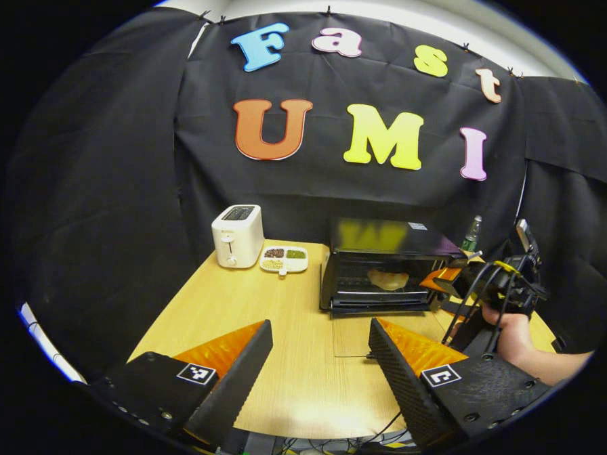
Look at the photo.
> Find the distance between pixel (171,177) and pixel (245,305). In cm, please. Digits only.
62.0
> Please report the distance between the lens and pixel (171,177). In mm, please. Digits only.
713
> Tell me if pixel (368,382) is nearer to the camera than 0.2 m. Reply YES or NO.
NO.
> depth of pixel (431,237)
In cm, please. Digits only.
47.5
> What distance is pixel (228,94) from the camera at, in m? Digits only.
0.661
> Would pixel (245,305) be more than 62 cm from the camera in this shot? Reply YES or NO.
NO.
